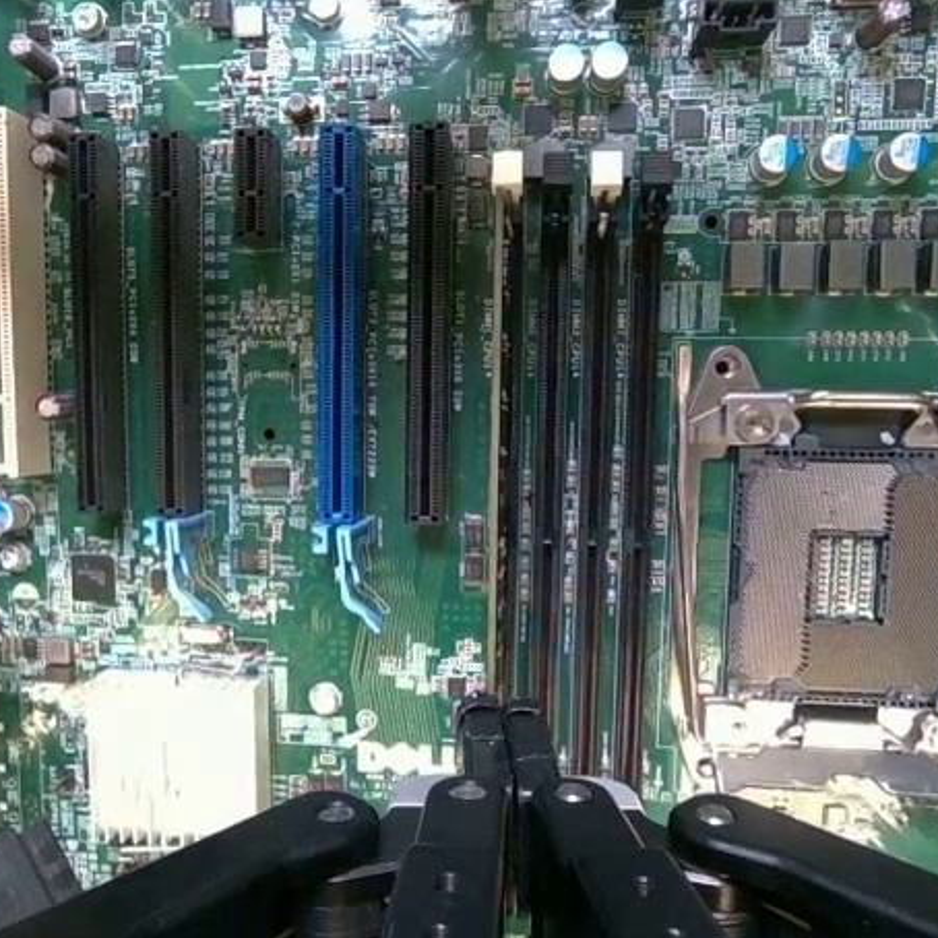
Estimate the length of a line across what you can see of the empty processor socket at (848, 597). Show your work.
Actual size: about 5.7 cm
Endpoints: (843, 701), (856, 451)
Size in the image = sqrt((856 - 843)^2 + (701 - 451)^2) = 250 px
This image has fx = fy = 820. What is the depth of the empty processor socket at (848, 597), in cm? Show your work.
Distance = focal length * actual size / size in the image = 820 * 5.7 / 250 = 18.7 cm
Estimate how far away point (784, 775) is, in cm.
18.3
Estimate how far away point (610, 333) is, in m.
0.184
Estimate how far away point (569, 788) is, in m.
0.112
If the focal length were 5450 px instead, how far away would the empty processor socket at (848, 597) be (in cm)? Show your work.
Distance = focal length * actual size / size in the image = 5450 * 5.7 / 250 = 124.3 cm
